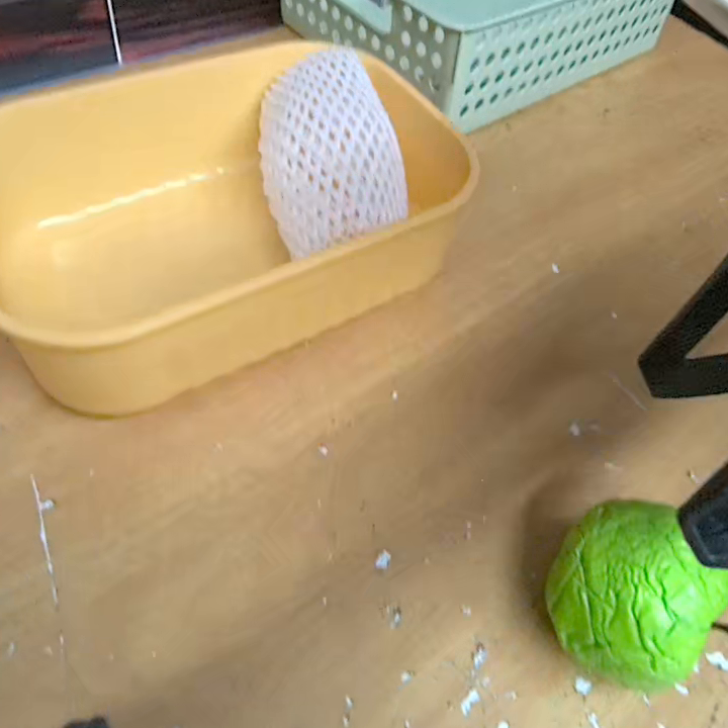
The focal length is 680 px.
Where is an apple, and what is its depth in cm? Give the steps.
Pixel: (640, 597)
Edge pixels: (589, 674), (677, 516)
Size in the image = √((677 − 589)² + (674 − 516)²) = 181 px
True size ≈ 6.2 cm
Depth = focal length × true size ÷ size in the image = 680 × 6.2 ÷ 181 = 23.3 cm
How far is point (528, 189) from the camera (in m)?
0.456
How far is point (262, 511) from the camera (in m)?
0.291
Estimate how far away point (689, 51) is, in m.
0.616
